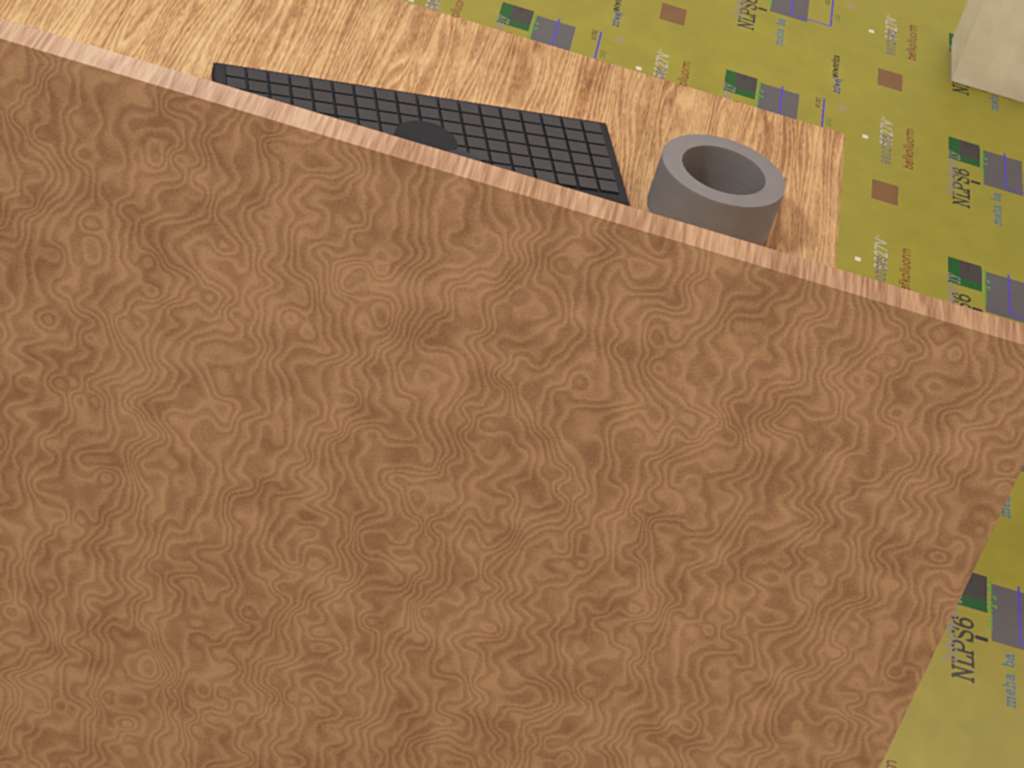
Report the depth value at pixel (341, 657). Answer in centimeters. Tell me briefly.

Roughly 154 centimetres.

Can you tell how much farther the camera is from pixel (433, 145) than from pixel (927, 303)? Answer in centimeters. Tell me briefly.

About 75 centimetres further away.

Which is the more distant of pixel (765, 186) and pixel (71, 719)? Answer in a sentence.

That would be pixel (765, 186).

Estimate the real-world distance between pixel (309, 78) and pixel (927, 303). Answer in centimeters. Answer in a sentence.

It comes to 100 centimetres.

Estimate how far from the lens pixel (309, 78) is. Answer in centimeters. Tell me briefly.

Estimated at 225 centimetres.

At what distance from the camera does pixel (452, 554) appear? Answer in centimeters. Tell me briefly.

Estimated at 148 centimetres.

